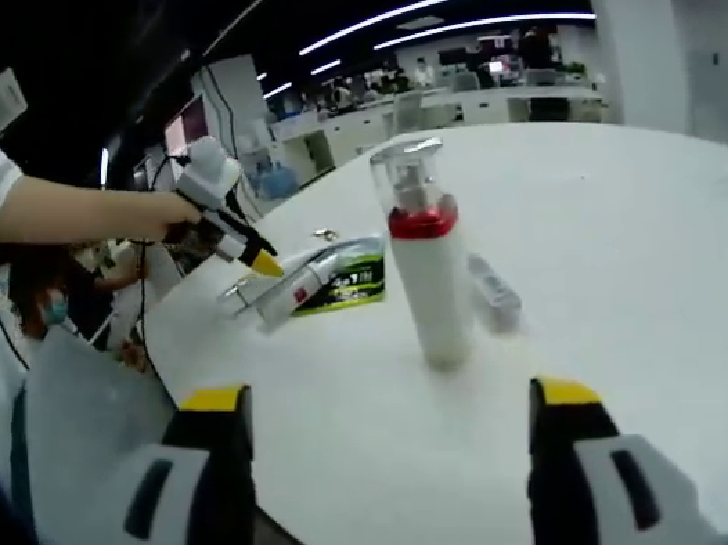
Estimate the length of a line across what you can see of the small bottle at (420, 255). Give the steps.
True size: about 4.1 cm
Endpoints: (396, 261), (463, 245)
Apparent size = sqrt((463 - 396)^2 + (261 - 245)^2) = 69 px
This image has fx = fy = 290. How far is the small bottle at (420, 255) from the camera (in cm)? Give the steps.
Distance from the camera = focal length * true size / apparent size = 290 * 4.1 / 69 = 17.2 cm
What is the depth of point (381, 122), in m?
2.462
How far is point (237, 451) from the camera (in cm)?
6.5
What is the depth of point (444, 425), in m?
0.175
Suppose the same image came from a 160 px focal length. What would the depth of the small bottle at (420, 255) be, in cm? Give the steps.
Distance from the camera = focal length * true size / apparent size = 160 * 4.1 / 69 = 9.5 cm
